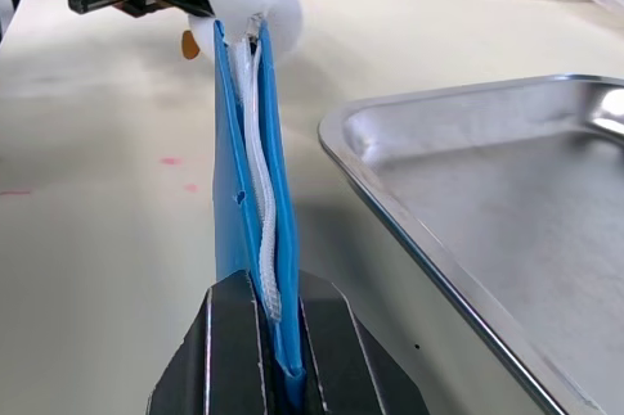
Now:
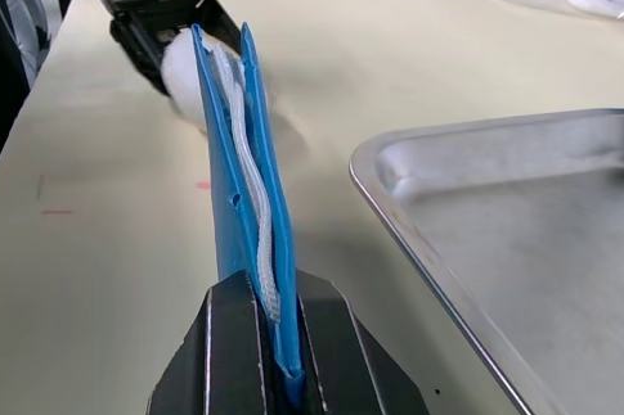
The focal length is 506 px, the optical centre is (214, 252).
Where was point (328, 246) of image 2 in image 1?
[299, 212]
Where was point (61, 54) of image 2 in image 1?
[13, 43]
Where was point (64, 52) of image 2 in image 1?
[17, 41]
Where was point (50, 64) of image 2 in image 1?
[3, 53]
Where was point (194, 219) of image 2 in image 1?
[161, 192]
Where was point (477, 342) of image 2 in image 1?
[456, 293]
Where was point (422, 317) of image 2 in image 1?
[398, 276]
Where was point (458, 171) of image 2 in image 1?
[424, 138]
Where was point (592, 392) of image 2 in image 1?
[569, 338]
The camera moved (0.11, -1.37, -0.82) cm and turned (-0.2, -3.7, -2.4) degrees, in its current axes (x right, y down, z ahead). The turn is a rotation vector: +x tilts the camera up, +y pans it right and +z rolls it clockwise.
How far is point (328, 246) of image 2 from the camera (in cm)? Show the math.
Same point in image 1: (299, 212)
Lens distortion: small
With the camera's turn undone = (299, 212) rotated by (0.2, 3.7, 2.4) degrees = (335, 214)
Parallax in y = 214 - 246 = -32 px
Pixels from centre = 214 - 252 = -38 px
Depth = (focal length × move down - pixels from centre × move ahead) / parallax = (506 × (-1.37) - (-38) × (-0.82)) / (-32) = (-693.22 - 31.16) / (-32) = -724.38 / (-32) = 22.6 cm
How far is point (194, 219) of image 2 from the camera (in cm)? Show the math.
Same point in image 1: (161, 192)
Lens distortion: small
With the camera's turn undone = (161, 192) rotated by (0.2, 3.7, 2.4) degrees = (196, 189)
Parallax in y = 189 - 219 = -30 px
Pixels from centre = 189 - 252 = -63 px
Depth = (focal length × move down - pixels from centre × move ahead) / parallax = (506 × (-1.37) - (-63) × (-0.82)) / (-30) = (-693.22 - 51.66) / (-30) = -744.88 / (-30) = 24.8 cm
